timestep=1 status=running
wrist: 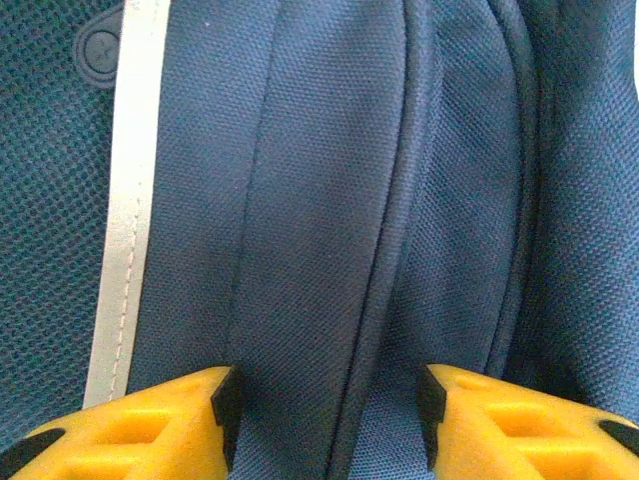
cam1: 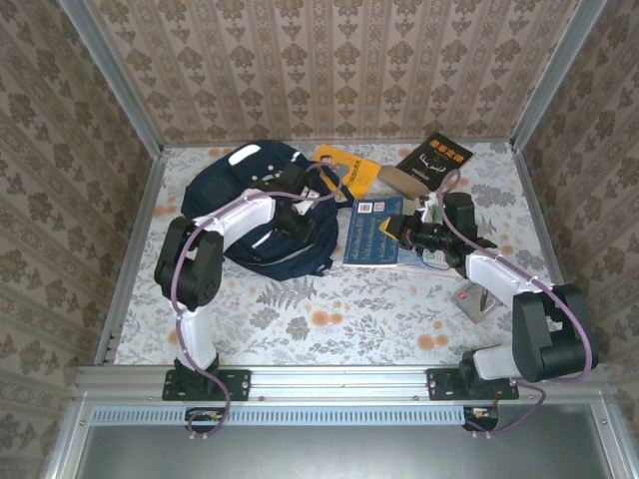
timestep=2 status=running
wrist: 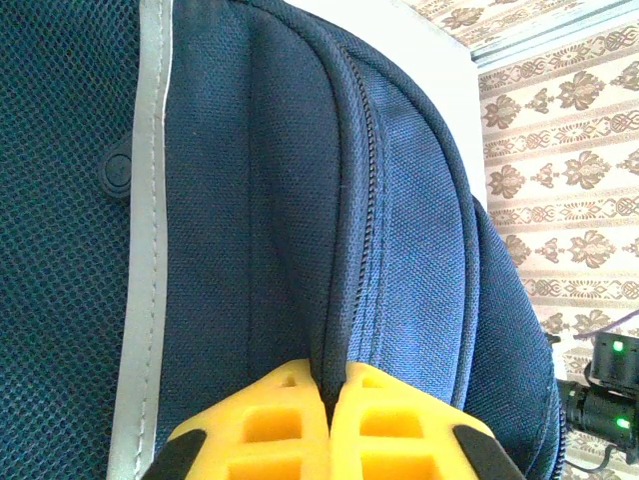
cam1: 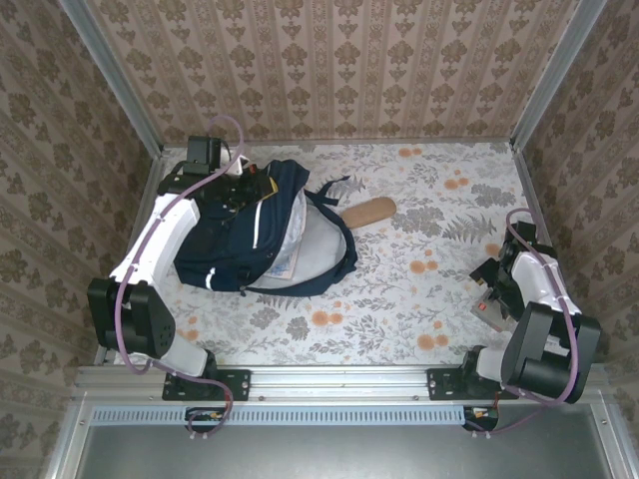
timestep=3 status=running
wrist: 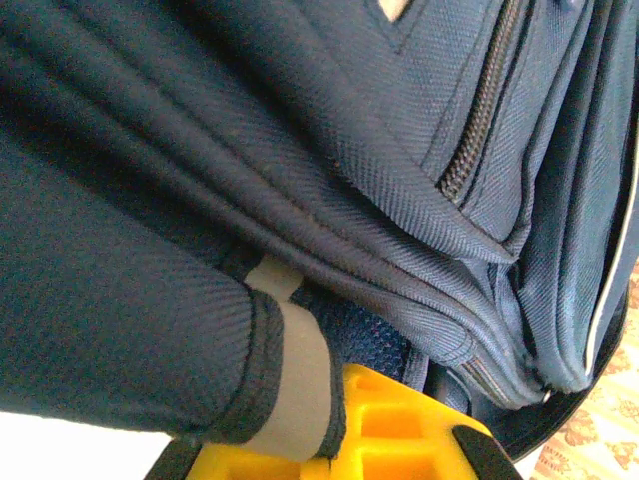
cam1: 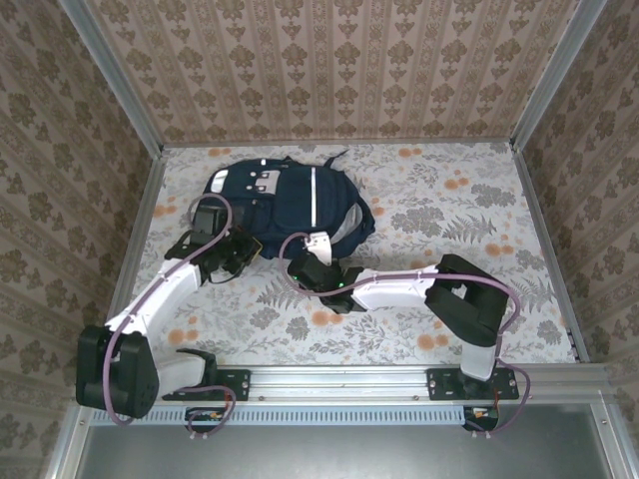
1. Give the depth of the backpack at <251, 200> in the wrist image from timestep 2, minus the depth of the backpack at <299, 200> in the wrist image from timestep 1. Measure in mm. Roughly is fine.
21 millimeters.
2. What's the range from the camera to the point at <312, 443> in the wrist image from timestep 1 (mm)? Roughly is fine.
89 millimeters.
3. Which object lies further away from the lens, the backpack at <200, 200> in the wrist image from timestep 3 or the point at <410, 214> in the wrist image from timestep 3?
The point at <410, 214> in the wrist image from timestep 3.
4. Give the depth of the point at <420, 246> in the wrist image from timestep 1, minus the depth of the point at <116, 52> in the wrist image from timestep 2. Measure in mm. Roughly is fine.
-20 millimeters.
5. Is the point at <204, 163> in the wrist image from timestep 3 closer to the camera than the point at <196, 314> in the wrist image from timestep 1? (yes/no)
Yes.
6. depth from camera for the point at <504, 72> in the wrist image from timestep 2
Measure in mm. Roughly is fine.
775 millimeters.
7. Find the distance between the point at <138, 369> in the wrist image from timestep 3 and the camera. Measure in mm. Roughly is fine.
51 millimeters.
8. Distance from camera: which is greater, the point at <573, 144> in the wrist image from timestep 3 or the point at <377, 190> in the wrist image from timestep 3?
The point at <573, 144> in the wrist image from timestep 3.
